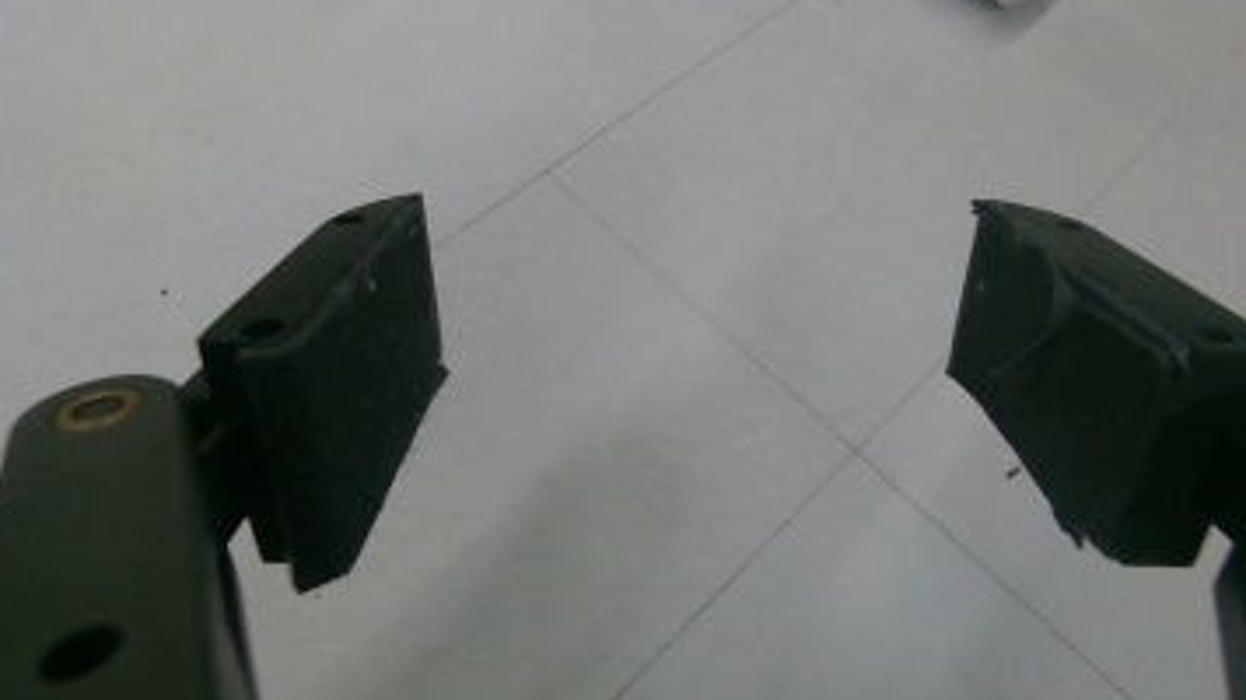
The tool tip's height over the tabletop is 0.047 metres.
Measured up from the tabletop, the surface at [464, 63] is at 0.000 metres.
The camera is 0.139 metres above the tabletop.
